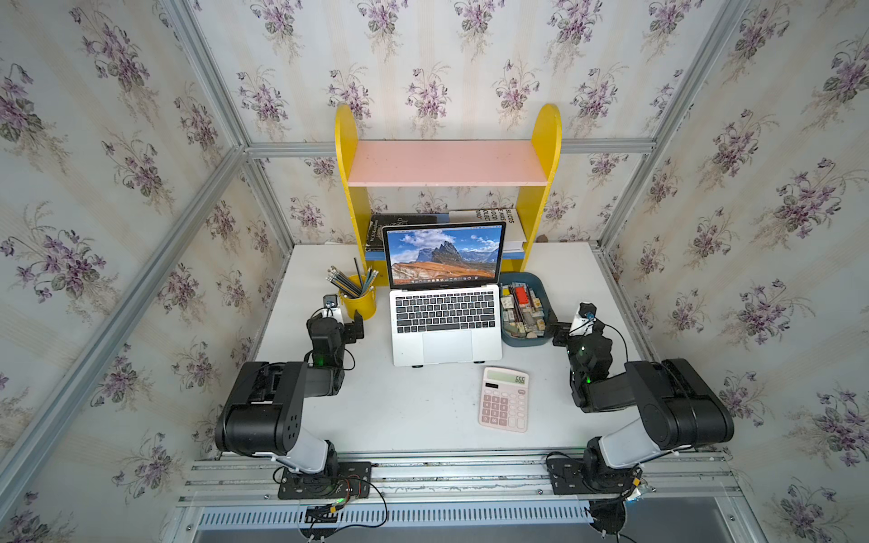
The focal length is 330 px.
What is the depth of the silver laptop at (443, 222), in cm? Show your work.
Edges: (382, 225), (504, 220)
Real size ≈ 29.3 cm
Size in pixels = √((504 - 382)² + (225 - 220)²) = 122 px
Depth = focal length · real size / size in pixels = 330 · 29.3 / 122 = 79.3 cm
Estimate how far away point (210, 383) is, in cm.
83.7
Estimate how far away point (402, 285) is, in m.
0.900
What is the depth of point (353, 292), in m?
0.983
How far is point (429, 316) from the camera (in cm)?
91.6
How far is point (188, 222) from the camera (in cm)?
72.6
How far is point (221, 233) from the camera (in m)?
0.891
